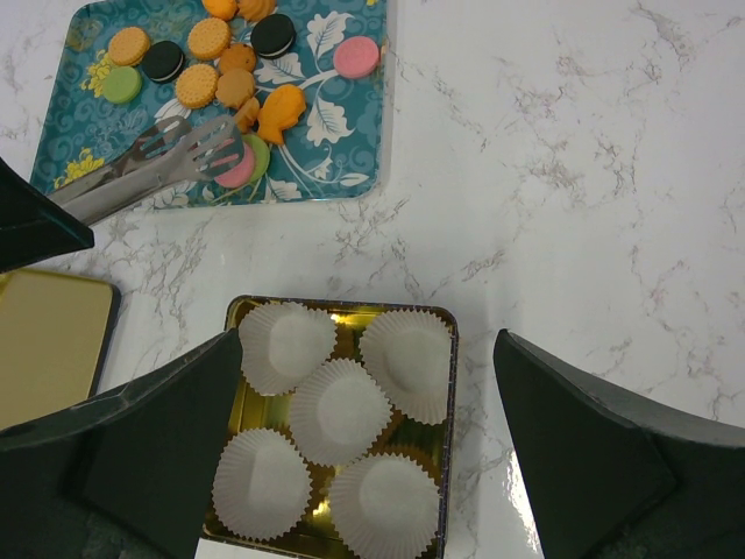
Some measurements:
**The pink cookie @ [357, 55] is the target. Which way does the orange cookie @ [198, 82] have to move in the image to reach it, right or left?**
right

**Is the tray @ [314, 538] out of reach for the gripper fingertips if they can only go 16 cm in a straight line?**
Yes

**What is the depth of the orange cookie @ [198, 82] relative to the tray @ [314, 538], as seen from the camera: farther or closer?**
farther

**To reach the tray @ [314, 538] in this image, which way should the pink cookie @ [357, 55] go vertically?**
down

